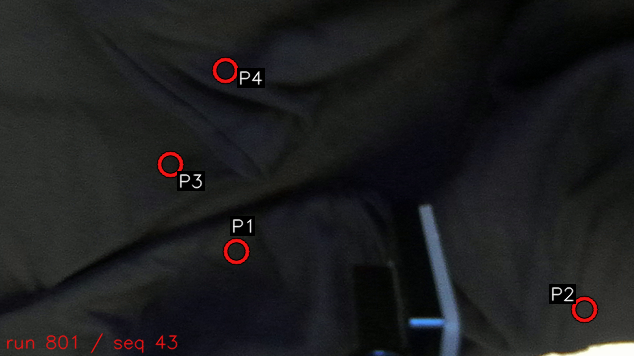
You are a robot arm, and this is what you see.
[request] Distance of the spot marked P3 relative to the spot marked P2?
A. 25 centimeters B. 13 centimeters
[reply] B
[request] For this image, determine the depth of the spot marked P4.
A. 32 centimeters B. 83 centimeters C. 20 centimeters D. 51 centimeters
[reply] C
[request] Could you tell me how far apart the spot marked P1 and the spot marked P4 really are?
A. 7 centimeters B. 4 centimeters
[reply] A
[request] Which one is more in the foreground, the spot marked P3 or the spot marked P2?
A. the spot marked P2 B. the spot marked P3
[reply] A
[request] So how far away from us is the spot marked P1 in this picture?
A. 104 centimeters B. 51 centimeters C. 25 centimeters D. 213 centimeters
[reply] C
